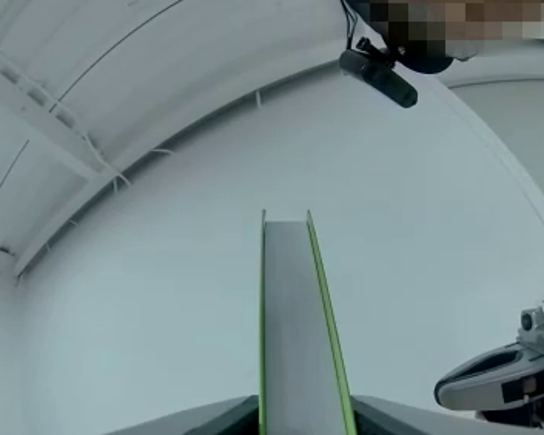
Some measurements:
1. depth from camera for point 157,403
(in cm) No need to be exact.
70 centimetres
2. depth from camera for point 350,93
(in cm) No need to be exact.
115 centimetres
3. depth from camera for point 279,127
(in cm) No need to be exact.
119 centimetres
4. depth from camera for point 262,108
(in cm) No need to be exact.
133 centimetres
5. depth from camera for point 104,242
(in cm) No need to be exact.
134 centimetres
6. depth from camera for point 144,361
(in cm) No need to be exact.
81 centimetres
